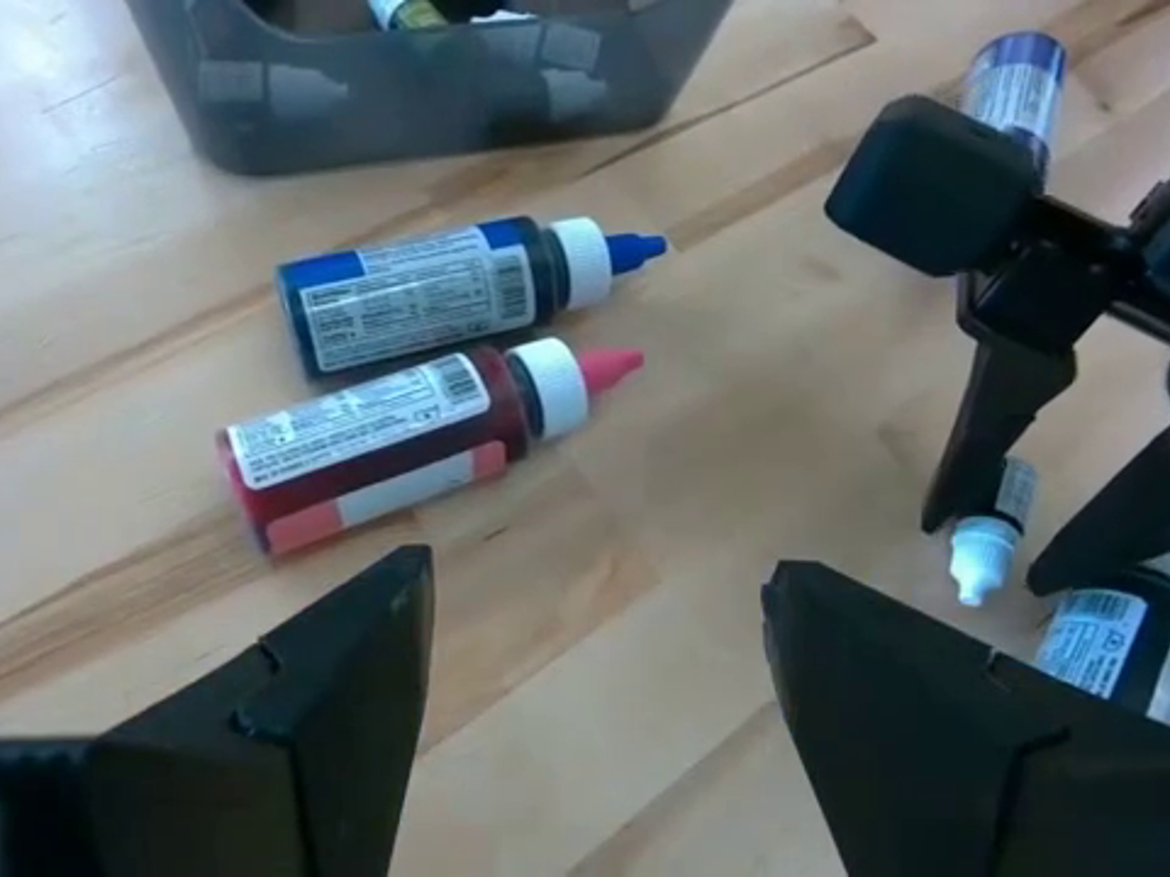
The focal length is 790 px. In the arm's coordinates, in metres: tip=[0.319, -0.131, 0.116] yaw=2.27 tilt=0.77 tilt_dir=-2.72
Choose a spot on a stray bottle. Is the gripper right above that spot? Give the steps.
Stray bottle: pixel (383, 303)
Where the gripper would land: (468, 671)
Gap right in the picture ~ -0.030 m
Gap up in the picture ~ 0.092 m
Picture right, in the arm's axes = (cos(yaw), sin(yaw)) = (cos(2.27), sin(2.27)) = (-0.644, 0.765)
Picture up, in the arm's axes = (-sin(yaw), cos(yaw)) = (-0.765, -0.644)
Move = gap right * picture right + gap up * picture up = -0.030 * (-0.644, 0.765) + 0.092 * (-0.765, -0.644) = (-0.051, -0.082) m
New position = tip + move = (0.319, -0.131) + (-0.051, -0.082) = (0.268, -0.213) m
Length of the move = sqrt((-0.051)**2 + (-0.082)**2) = 0.097 m
Lined up (within 0.02 m)? 0.097 >= 0.02, so no
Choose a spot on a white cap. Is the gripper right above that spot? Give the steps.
White cap: pixel (544, 354)
Where the gripper would land: (468, 671)
Gap right in the picture ~ 0.014 m
Gap up in the picture ~ 0.082 m
Picture right, in the arm's axes = (cos(yaw), sin(yaw)) = (cos(2.27), sin(2.27)) = (-0.644, 0.765)
Picture up, in the arm's axes = (-sin(yaw), cos(yaw)) = (-0.765, -0.644)
Move = gap right * picture right + gap up * picture up = 0.014 * (-0.644, 0.765) + 0.082 * (-0.765, -0.644) = (-0.072, -0.042) m
New position = tip + move = (0.319, -0.131) + (-0.072, -0.042) = (0.247, -0.173) m
Length of the move = sqrt((-0.072)**2 + (-0.042)**2) = 0.083 m
Lined up (within 0.02 m)? 0.083 >= 0.02, so no
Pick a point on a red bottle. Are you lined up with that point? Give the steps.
Red bottle: pixel (344, 459)
Where the gripper would land: (468, 671)
Gap right in the picture ~ -0.037 m
Gap up in the picture ~ 0.047 m
Picture right, in the arm's axes = (cos(yaw), sin(yaw)) = (cos(2.27), sin(2.27)) = (-0.644, 0.765)
Picture up, in the arm's axes = (-sin(yaw), cos(yaw)) = (-0.765, -0.644)
Move = gap right * picture right + gap up * picture up = -0.037 * (-0.644, 0.765) + 0.047 * (-0.765, -0.644) = (-0.012, -0.059) m
New position = tip + move = (0.319, -0.131) + (-0.012, -0.059) = (0.307, -0.190) m
Length of the move = sqrt((-0.012)**2 + (-0.059)**2) = 0.060 m
Lined up (within 0.02 m)? 0.060 >= 0.02, so no
